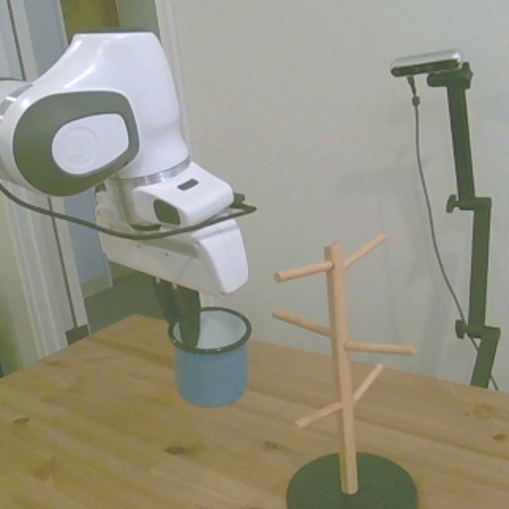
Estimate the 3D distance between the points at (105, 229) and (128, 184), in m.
0.13
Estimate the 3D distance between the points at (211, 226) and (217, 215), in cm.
1.7
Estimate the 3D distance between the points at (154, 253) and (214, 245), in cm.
10.0
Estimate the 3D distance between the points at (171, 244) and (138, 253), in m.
0.06
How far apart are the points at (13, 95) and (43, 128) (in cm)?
5.8
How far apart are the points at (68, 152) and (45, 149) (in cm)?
1.9
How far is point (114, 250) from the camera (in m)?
0.70
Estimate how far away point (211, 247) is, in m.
0.57
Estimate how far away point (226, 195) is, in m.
0.59
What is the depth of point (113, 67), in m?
0.54
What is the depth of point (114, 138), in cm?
52.9
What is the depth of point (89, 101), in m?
0.51
